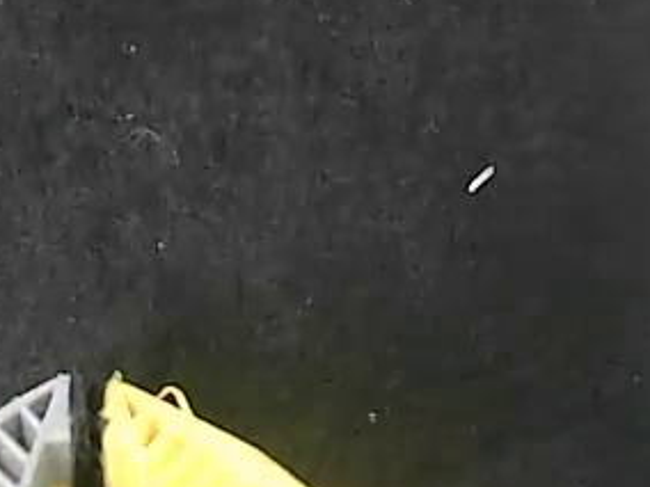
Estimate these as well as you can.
Straight-line distance, the black table at (14,17) to the point at (337,94): 4.6 centimeters.
The point at (186,353) lies at roughly 13.9 centimeters from the camera.
The camera sees the black table at (14,17) at a depth of 14.0 centimeters.
The distance from the camera to the point at (619,3) is 14.6 centimeters.
The real-world distance between the point at (3,154) and the point at (323,449) is approximately 5.9 centimeters.
